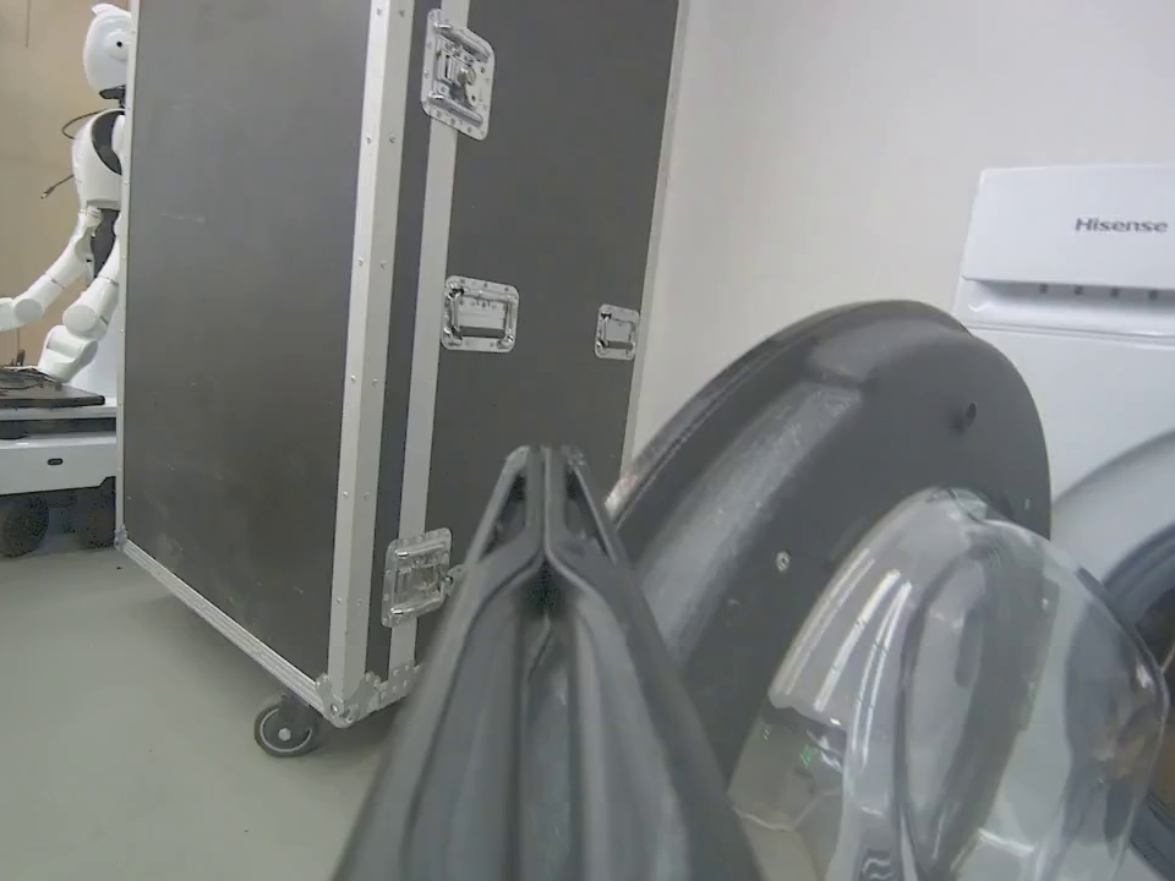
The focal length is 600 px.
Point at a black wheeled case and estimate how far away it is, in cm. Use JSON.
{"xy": [395, 154], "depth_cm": 72.0}
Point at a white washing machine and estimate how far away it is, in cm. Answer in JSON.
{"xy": [1152, 273], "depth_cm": 44.1}
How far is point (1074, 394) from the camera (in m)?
0.461
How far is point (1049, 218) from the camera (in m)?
0.510
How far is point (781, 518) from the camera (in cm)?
20.8
